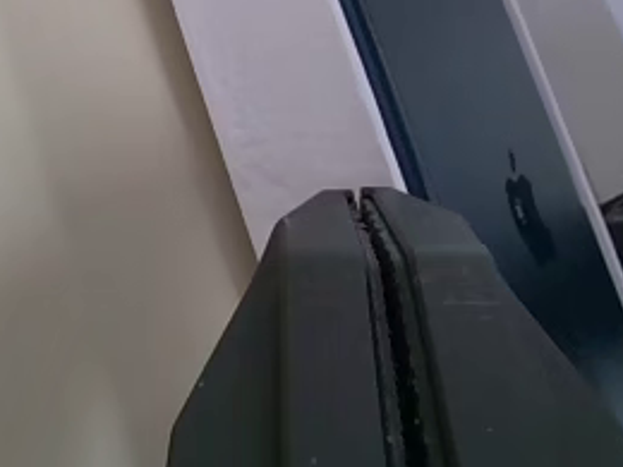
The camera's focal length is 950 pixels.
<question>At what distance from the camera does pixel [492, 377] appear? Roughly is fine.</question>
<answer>It's about 7 cm away.</answer>
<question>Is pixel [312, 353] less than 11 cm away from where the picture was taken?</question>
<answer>Yes.</answer>
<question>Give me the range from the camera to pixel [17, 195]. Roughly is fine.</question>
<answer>It's about 11 cm away.</answer>
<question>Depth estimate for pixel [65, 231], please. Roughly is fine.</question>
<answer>11 cm.</answer>
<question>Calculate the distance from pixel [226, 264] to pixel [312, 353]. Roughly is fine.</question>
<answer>I'd say 7 cm.</answer>
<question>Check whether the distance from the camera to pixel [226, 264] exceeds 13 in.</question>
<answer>No.</answer>
